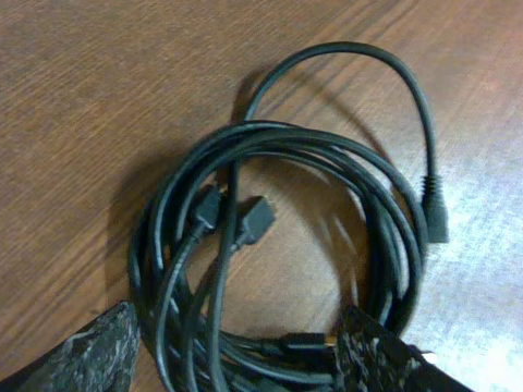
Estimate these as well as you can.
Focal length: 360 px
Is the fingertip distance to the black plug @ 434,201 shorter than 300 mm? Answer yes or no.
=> Yes.
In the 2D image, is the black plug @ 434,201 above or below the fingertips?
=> Above.
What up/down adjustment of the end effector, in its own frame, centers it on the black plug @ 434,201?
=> Down: 21 mm.
